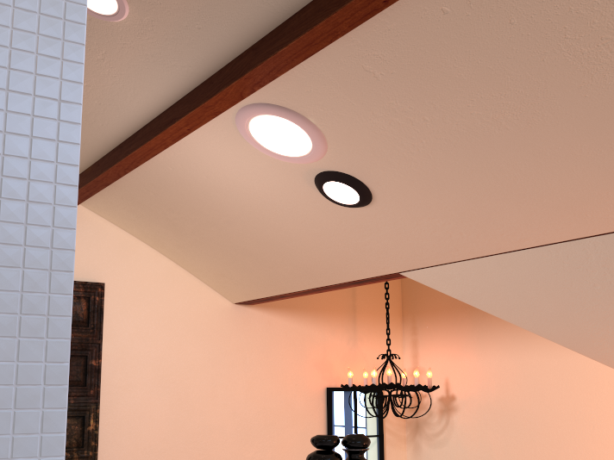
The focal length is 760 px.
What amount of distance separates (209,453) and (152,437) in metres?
0.37

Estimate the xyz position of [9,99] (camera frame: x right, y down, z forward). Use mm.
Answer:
(-237, -104, 603)

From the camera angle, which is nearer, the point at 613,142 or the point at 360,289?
the point at 613,142

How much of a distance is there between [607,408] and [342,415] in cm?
164

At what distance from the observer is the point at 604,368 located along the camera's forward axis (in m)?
4.03

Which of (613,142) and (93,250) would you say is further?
(93,250)

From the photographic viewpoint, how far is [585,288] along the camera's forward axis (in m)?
2.76

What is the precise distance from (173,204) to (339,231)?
36.0 inches

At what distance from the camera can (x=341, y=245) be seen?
3.42 meters

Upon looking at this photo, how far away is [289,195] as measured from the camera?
3230 millimetres

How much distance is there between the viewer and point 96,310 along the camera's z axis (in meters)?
4.06

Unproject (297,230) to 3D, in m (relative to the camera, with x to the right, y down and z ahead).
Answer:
(-0.04, 0.00, 3.47)

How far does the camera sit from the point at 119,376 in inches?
163

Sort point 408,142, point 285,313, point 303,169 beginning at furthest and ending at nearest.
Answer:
point 285,313 → point 303,169 → point 408,142

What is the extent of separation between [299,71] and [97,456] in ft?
8.15

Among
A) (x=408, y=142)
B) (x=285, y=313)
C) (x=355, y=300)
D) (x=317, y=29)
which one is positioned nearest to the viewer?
(x=317, y=29)

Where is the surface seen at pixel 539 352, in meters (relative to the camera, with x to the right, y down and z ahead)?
(1.31, 0.70, 4.38)

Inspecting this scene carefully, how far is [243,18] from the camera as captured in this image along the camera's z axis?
92.6 inches

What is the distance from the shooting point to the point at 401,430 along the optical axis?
17.0 ft

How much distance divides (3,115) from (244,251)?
10.9 ft

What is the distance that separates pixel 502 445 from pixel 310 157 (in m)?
2.52

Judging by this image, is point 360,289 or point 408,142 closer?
point 408,142

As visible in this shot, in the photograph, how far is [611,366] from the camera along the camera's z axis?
2.87m
